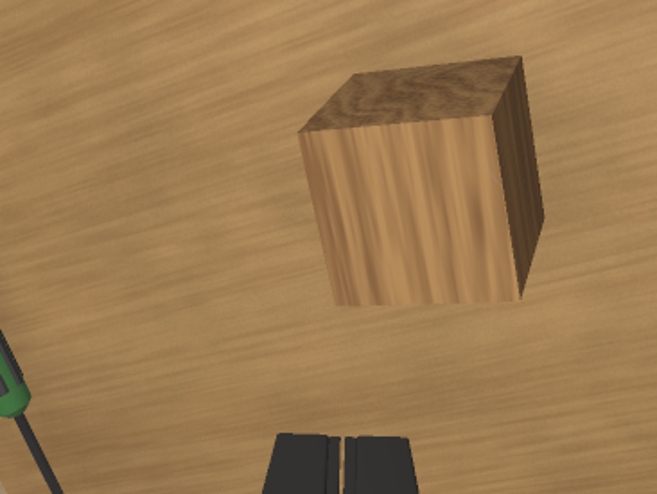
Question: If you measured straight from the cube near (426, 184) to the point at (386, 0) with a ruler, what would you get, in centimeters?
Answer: Roughly 5.7 cm.

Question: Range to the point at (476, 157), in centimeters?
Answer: Roughly 22.0 cm.

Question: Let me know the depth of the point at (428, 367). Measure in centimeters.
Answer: Roughly 30.3 cm.

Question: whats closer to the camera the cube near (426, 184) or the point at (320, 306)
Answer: The cube near (426, 184).

